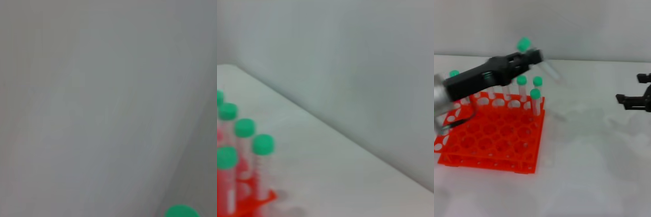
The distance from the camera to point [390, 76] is 48.2 cm.
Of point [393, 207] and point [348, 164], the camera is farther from point [348, 164].
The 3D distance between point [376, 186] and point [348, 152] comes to 8.1 cm.
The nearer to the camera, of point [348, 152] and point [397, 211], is point [397, 211].
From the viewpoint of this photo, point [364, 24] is 49.1 cm away.
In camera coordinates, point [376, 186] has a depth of 48.2 cm.
